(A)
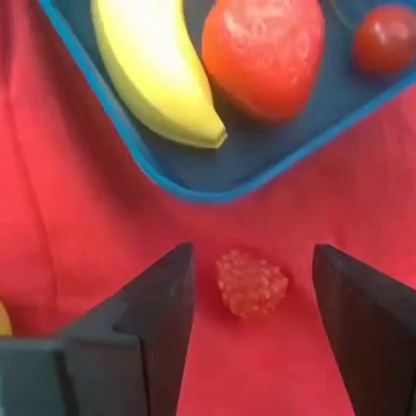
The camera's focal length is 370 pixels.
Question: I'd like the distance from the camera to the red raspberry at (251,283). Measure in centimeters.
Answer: 14.1 centimeters

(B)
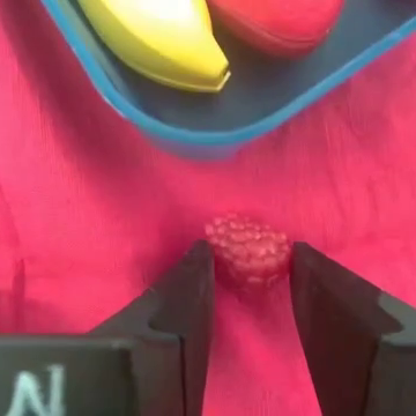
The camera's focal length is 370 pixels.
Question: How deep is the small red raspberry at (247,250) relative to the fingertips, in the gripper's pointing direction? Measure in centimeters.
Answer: 0.6 centimeters

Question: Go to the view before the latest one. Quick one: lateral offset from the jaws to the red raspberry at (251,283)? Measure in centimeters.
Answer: right: 0.4 centimeters

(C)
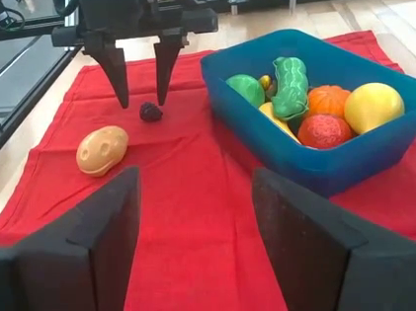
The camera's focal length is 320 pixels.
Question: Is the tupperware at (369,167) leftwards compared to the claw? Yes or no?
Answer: no

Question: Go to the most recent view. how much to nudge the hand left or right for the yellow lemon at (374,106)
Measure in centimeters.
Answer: right: 15.5 centimeters

